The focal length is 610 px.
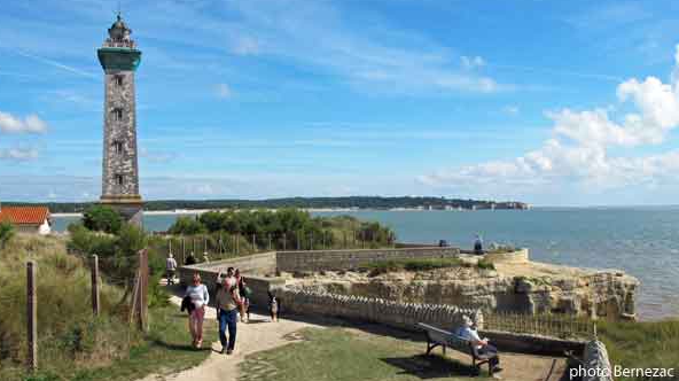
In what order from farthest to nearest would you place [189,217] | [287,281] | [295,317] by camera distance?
[189,217] → [287,281] → [295,317]

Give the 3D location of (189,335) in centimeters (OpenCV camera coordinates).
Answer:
(-315, 305, 1275)

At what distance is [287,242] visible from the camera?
3474cm

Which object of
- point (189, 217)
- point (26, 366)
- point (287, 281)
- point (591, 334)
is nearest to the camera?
point (26, 366)

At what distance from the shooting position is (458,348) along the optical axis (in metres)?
10.6

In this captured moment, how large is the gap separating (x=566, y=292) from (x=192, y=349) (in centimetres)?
2325

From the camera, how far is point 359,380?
9.76 meters

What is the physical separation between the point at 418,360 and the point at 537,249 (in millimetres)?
67504

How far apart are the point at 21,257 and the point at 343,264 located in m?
17.5

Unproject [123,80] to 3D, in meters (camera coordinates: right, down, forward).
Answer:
(-13.04, -6.60, 36.55)

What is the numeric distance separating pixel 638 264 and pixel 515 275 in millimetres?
32346

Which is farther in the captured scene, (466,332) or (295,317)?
(295,317)

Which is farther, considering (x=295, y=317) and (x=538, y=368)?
(x=295, y=317)

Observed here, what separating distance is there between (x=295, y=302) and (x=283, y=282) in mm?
1084

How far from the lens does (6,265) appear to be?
12975 mm

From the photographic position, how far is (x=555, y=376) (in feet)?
33.9

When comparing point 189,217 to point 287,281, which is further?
point 189,217

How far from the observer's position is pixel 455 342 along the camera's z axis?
10.6 meters

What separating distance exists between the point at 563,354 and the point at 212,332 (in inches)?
287

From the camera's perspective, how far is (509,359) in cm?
1157

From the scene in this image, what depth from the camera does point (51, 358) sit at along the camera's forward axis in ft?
31.9

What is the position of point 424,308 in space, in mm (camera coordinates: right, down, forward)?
(1999, 2753, 14186)

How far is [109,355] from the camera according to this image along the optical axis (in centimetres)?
1033
